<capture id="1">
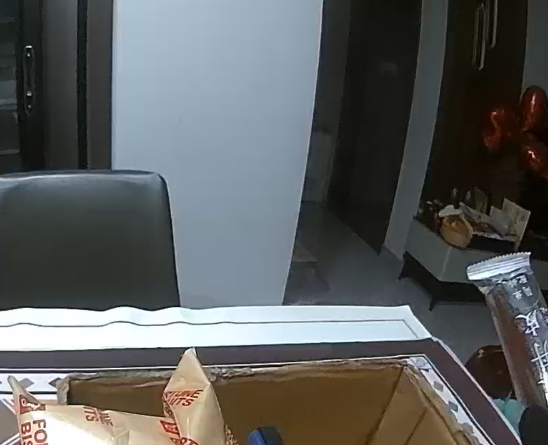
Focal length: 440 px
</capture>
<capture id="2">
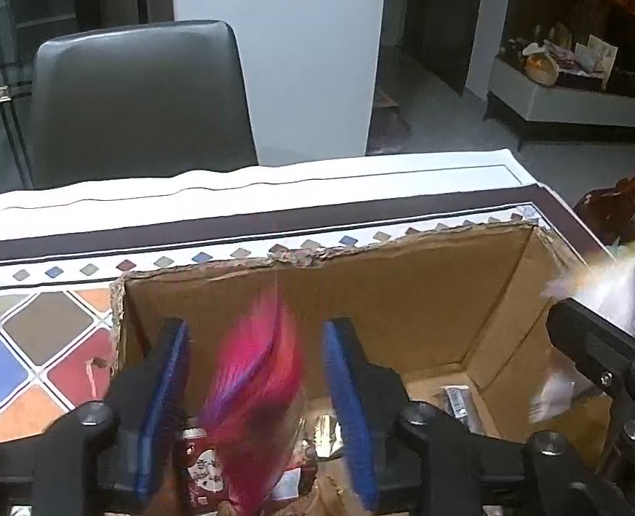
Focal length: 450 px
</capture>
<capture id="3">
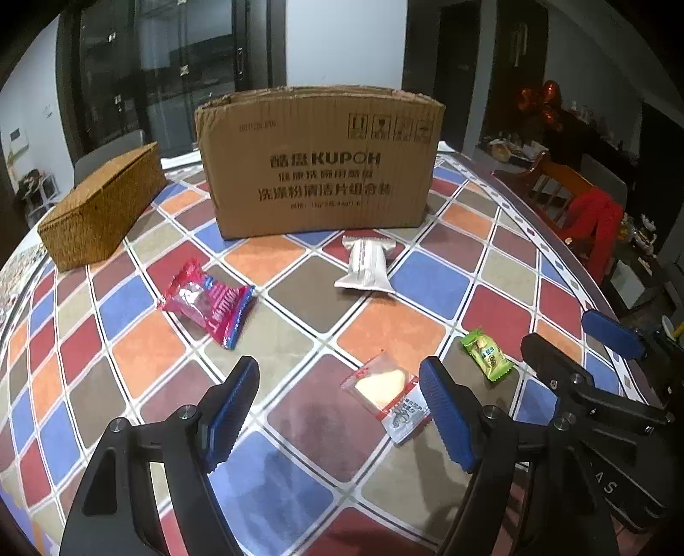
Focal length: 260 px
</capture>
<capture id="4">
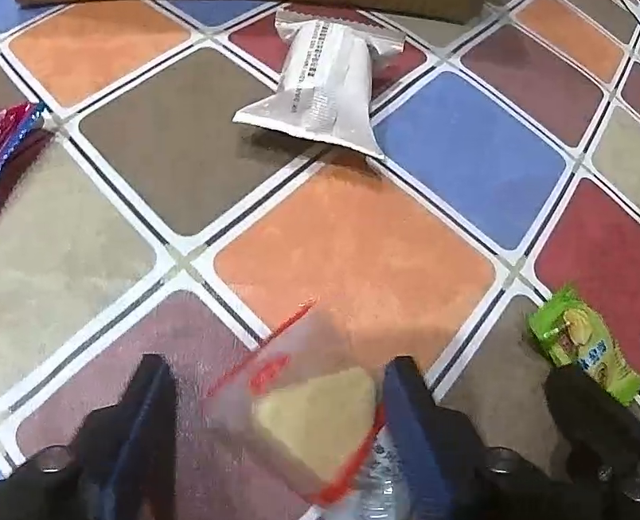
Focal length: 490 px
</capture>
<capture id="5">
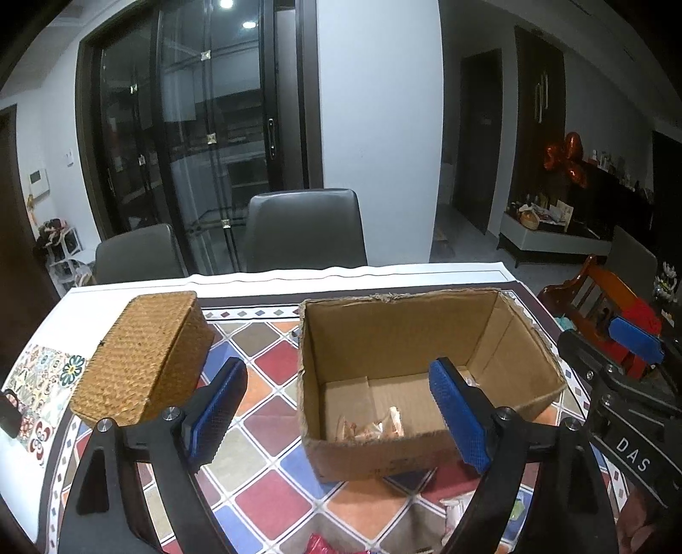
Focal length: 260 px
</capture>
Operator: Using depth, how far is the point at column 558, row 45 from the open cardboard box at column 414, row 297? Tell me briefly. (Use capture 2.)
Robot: Estimated: 8.2 ft.
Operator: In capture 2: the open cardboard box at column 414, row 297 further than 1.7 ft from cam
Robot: no
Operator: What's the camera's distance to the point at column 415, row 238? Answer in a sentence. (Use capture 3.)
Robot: The camera is 0.9 ft from the point at column 415, row 238.
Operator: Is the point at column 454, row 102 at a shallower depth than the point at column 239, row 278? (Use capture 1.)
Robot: no
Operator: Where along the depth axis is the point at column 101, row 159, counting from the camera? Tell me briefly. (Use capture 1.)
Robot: Depth: 3.9 ft.
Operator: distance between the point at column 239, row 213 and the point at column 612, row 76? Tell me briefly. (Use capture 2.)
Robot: 8.9 ft or so.
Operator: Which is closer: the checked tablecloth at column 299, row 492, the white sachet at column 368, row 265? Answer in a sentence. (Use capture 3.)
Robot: The checked tablecloth is closer to the camera.
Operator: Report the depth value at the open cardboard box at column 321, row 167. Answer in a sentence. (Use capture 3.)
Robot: I'd estimate 0.7 ft.
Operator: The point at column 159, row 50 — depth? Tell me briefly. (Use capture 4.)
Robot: Depth: 0.6 ft.
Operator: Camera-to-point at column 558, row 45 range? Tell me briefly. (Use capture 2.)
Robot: Somewhere near 6.7 ft.
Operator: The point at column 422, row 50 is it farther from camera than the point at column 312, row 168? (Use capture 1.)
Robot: no
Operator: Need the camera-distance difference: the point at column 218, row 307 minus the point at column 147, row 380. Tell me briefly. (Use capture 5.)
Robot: Close to 0.9 ft.
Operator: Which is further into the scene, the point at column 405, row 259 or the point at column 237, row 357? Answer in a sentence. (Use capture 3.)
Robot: That's the point at column 405, row 259.
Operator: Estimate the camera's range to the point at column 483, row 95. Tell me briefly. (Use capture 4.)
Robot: Estimated at 0.7 ft.
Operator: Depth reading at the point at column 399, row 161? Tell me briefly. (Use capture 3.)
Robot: Around 0.8 ft.
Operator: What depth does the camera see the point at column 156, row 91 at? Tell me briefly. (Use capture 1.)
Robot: About 3.8 ft.
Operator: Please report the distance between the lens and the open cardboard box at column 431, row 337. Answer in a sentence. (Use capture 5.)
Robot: The camera is 1.0 ft from the open cardboard box at column 431, row 337.
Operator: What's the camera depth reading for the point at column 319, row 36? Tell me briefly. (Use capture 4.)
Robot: 0.5 ft or so.
